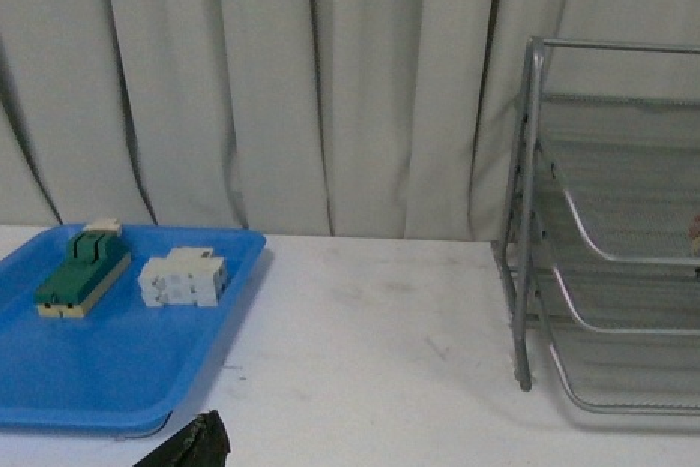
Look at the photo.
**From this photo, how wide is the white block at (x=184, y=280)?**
~8.5 centimetres.

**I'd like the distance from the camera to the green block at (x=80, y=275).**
~59.7 centimetres.

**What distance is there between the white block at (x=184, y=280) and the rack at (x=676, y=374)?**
~47.3 centimetres.

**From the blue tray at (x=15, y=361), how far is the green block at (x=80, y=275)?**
~10.7 centimetres.

